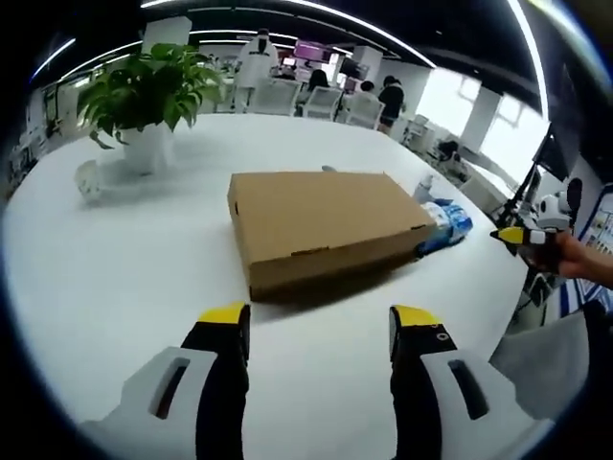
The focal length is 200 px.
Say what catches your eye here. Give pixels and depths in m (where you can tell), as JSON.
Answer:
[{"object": "white counter", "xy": [115, 277]}, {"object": "potted plant", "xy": [144, 96]}, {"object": "box", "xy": [321, 222], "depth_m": 0.240}]

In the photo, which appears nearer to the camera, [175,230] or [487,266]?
[175,230]

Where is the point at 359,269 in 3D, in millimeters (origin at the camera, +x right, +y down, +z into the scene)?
(65, 62, 289)

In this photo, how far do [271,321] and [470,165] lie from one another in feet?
8.719

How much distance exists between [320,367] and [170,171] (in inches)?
19.63

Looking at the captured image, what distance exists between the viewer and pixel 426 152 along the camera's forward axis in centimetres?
428.5

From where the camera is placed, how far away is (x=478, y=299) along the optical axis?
0.317m

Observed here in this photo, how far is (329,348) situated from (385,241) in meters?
0.153

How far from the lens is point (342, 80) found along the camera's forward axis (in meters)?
3.335

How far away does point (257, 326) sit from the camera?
21.2 centimetres

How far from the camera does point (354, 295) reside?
0.276 meters

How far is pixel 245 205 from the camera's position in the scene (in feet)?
0.764

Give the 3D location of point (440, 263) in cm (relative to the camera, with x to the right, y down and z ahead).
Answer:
(26.6, 7.7, 37.4)

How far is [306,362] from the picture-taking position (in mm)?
193

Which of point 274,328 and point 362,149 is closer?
point 274,328

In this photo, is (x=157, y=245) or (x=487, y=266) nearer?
(x=157, y=245)

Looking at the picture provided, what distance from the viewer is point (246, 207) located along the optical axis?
0.760 feet

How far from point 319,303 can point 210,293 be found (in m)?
0.142
